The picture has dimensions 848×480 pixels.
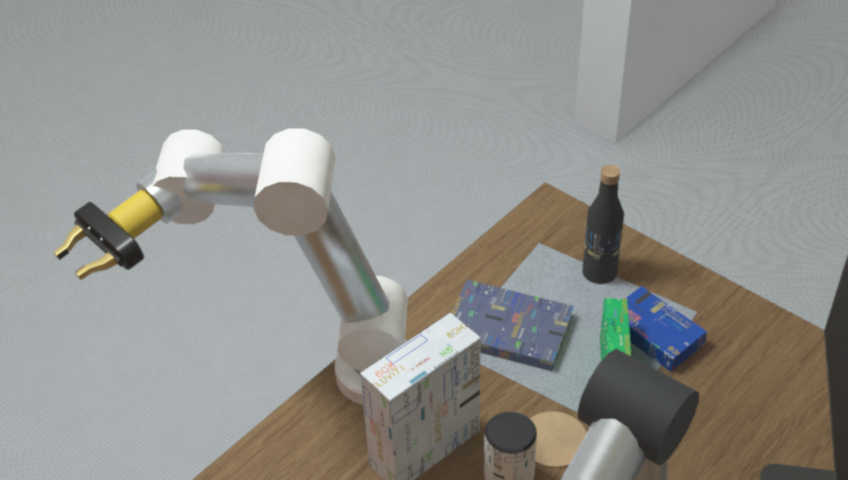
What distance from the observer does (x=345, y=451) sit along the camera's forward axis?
183.7cm

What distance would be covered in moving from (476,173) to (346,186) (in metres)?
0.35

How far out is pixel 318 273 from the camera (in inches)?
68.50

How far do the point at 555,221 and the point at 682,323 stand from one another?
1.099 feet

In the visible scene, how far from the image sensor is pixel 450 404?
68.90 inches

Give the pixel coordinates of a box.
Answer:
[422, 400]

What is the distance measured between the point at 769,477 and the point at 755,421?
110 mm

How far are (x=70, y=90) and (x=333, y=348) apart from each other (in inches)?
51.86

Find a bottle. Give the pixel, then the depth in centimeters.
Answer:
(604, 230), 198.3 centimeters

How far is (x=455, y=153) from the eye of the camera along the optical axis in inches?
131.61

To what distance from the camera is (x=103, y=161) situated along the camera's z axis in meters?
3.36

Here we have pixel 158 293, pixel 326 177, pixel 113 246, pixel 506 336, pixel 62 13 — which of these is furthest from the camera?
pixel 62 13

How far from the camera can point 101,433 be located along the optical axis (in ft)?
8.82

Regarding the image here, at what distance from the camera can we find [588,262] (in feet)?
6.73

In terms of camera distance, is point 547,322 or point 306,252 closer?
point 306,252

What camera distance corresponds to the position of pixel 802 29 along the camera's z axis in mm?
3722

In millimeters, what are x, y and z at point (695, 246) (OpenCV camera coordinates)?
(685, 16, 3061)

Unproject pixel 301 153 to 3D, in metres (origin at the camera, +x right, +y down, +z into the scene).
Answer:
(-0.164, -0.116, 1.627)

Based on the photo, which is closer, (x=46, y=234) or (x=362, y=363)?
(x=362, y=363)
